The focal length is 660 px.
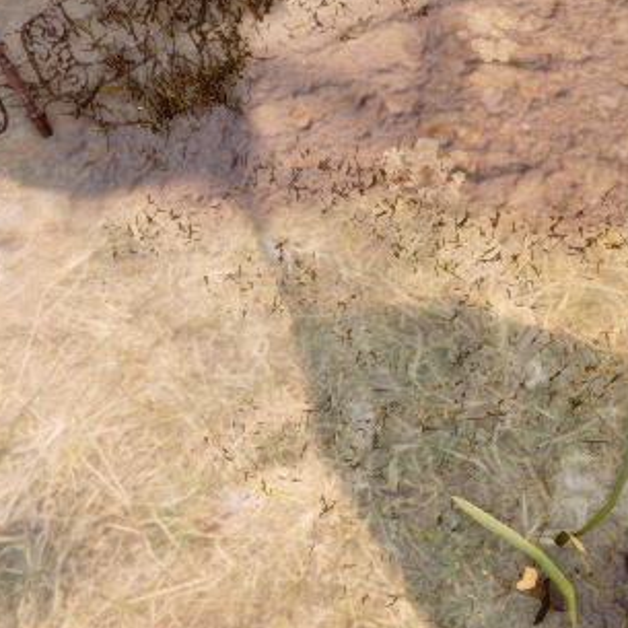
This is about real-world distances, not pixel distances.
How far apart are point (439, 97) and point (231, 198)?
77.9 inches

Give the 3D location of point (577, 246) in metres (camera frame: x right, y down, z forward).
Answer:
(1.96, -0.50, 4.67)

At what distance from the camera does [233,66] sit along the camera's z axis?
230 inches

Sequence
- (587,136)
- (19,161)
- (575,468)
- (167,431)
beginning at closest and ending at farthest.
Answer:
(575,468) < (167,431) < (587,136) < (19,161)

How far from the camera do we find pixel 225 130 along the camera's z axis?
5475mm

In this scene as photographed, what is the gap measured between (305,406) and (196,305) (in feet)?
3.56

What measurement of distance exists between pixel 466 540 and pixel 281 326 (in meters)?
1.80

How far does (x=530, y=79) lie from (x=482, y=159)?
3.21ft

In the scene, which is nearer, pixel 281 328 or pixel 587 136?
pixel 281 328

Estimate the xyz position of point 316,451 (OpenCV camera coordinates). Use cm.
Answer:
(3, 83, 399)

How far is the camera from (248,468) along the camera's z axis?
401cm

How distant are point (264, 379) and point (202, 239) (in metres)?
1.21

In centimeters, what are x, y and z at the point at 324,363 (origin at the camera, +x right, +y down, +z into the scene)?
(9, 32, 428)

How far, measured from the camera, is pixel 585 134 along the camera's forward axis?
16.9 ft

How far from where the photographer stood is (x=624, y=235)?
15.5 ft

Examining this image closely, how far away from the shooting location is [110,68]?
6316mm

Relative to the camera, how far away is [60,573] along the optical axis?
3.85 meters

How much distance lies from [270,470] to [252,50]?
152 inches

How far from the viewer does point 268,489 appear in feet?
12.9

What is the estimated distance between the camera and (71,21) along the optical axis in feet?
20.6

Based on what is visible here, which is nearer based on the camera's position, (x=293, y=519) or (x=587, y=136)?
(x=293, y=519)

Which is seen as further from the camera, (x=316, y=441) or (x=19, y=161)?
(x=19, y=161)

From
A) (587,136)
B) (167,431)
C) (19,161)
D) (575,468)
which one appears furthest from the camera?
(19,161)
